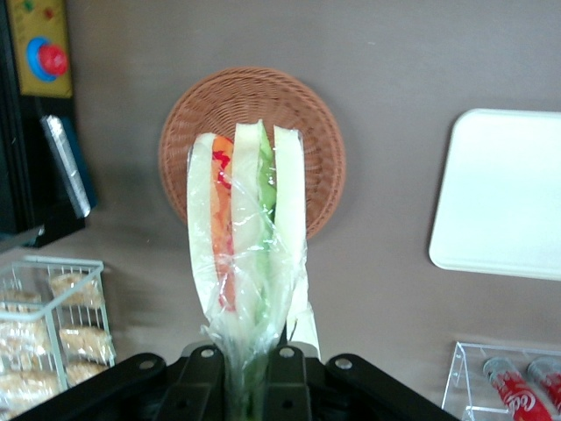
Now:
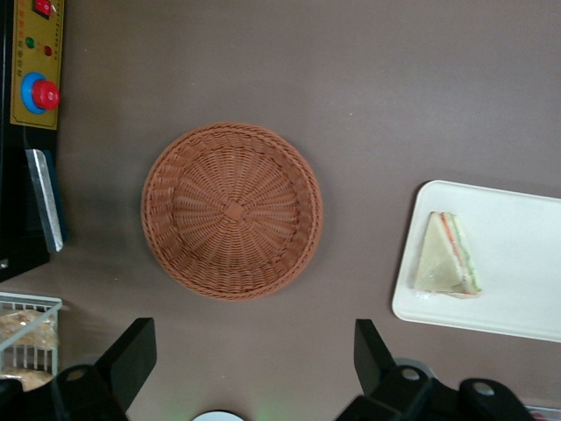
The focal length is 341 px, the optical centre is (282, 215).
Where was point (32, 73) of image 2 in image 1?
[36, 38]
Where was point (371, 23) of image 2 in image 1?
out of view
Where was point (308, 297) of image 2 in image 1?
[338, 248]
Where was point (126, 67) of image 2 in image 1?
[128, 20]
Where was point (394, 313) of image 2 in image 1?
[432, 262]
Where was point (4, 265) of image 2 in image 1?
[41, 231]
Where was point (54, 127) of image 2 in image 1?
[68, 95]
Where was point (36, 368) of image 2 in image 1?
[90, 325]
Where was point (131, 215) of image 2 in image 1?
[153, 177]
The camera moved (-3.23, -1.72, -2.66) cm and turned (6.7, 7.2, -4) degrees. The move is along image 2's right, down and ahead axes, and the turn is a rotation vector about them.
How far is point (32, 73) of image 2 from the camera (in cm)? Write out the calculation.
Same point in image 1: (36, 38)
Lens distortion: small
Corrected for the turn = (36, 38) rotated by (-6.7, -7.2, 4) degrees = (-6, 53)
Disparity in x = -6 - 32 = -38 px
Pixels from centre = -6 - 282 = -288 px
Depth = (focal length * move right - pixels from centre * move ahead) / disparity = (341 * (-3.23) - (-288) * (-2.66)) / (-38) = (-1101.43 - 766.08) / (-38) = -1867.51 / (-38) = 49.1 cm
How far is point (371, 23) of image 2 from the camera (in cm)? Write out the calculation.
Same point in image 1: out of view, so can't triangulate
Estimated depth ≈ 54.2 cm
